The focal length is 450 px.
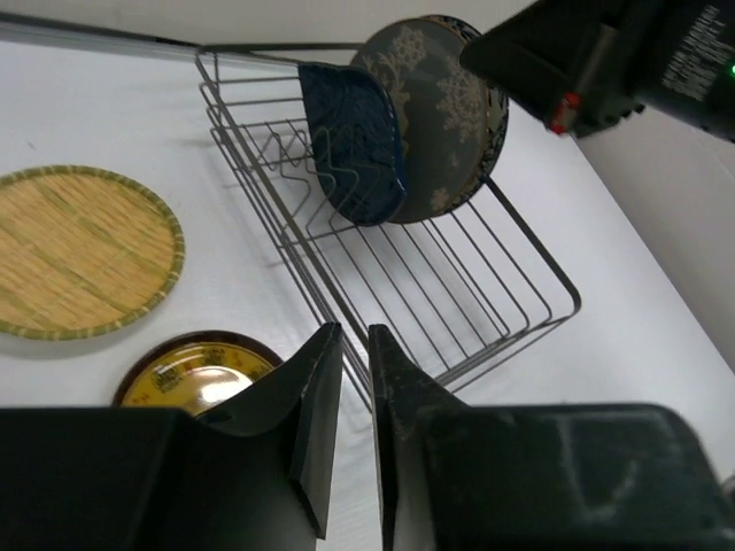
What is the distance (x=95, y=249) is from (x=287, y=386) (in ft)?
1.272

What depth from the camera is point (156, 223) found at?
16.88 inches

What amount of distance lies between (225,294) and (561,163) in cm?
66.7

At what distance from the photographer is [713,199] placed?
72.6 centimetres

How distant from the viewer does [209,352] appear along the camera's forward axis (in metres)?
0.393

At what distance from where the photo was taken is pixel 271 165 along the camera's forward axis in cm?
54.1

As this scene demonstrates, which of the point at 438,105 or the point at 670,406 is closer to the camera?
the point at 438,105

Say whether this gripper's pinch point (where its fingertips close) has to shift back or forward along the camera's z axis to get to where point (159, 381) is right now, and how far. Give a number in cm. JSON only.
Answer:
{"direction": "forward", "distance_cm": 21.4}

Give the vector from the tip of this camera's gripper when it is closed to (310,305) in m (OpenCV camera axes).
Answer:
(-0.056, 0.008, 0.311)

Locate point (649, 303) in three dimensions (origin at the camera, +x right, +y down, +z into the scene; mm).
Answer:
(440, 34, 703)

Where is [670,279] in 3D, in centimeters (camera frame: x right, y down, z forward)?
(53.0, -0.4, 78.7)

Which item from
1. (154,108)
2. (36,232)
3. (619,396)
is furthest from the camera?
(619,396)

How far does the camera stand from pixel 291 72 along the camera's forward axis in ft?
2.132

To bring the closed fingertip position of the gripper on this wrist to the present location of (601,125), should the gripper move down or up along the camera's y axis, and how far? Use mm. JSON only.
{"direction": "up", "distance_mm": 90}

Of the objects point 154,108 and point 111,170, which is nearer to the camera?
point 111,170

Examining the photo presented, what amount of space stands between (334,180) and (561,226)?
39.7cm

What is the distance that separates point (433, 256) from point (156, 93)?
0.387 meters

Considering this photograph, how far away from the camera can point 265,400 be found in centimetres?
8.3

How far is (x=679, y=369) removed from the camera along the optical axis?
649mm

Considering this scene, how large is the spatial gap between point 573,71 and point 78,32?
584 mm

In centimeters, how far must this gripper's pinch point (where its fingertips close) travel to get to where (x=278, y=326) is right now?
30.1

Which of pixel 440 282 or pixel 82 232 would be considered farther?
pixel 440 282

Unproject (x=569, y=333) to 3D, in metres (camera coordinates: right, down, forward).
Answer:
(0.264, 0.068, 0.595)

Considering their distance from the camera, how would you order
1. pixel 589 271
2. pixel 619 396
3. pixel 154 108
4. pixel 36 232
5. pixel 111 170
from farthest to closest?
pixel 589 271, pixel 619 396, pixel 154 108, pixel 111 170, pixel 36 232

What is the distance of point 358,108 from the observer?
0.456 meters

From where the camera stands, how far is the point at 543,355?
55.7 cm

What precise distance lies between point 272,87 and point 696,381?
73.8cm
